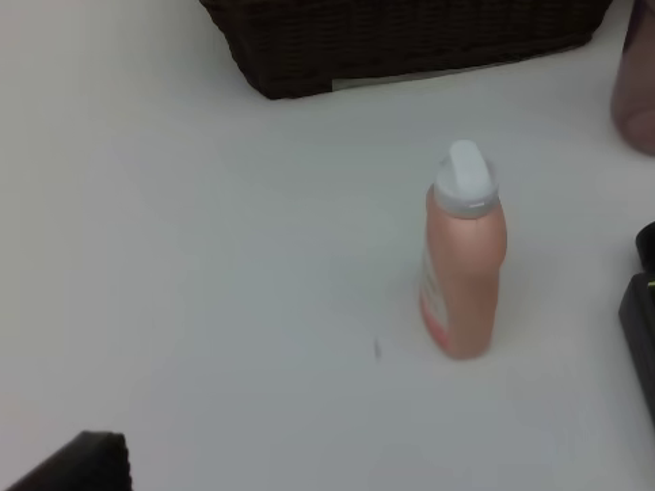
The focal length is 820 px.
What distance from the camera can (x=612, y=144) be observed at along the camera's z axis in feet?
1.632

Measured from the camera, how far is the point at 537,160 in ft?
1.620

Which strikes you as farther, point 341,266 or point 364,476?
point 341,266

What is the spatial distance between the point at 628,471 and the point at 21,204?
1.200ft

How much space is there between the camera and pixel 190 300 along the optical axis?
1.474ft

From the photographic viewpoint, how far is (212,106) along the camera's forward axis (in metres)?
0.541

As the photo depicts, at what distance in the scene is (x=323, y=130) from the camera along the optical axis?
521 millimetres

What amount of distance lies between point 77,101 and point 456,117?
246 millimetres

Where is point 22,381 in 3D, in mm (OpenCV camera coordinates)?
(-153, 69, 427)

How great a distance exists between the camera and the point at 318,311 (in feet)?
1.442

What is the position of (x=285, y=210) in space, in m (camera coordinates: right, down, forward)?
(-0.025, -0.020, 0.484)

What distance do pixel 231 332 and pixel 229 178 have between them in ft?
0.359

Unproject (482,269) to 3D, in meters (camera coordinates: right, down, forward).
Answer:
(0.067, 0.010, 0.353)

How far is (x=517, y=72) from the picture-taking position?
1.776 feet

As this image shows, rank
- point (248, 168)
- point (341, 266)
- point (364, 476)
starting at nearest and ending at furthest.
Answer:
point (364, 476), point (341, 266), point (248, 168)

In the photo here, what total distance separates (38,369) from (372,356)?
17.0 cm

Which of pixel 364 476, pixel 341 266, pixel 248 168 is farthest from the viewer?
pixel 248 168

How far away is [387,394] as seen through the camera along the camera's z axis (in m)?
0.407

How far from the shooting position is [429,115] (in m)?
0.523

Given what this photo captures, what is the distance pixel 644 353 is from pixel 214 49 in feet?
1.148

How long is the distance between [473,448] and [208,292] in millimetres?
165

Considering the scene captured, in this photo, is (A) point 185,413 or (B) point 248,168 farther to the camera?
(B) point 248,168
